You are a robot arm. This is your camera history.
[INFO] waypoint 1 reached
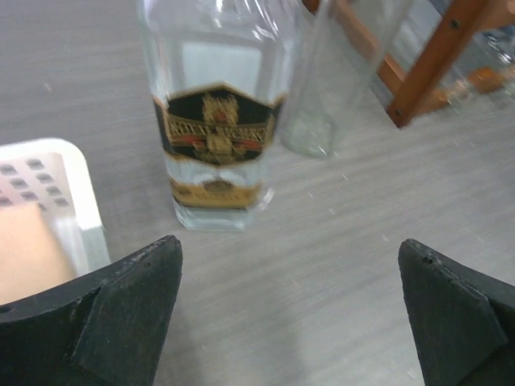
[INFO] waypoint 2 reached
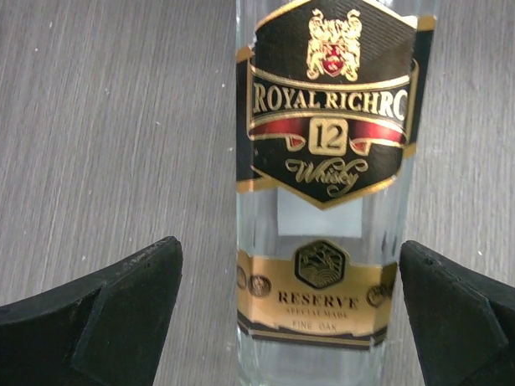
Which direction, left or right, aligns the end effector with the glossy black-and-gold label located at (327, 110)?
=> My answer: right.
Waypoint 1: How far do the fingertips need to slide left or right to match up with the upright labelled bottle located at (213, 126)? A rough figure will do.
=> Close to 40 millimeters left.
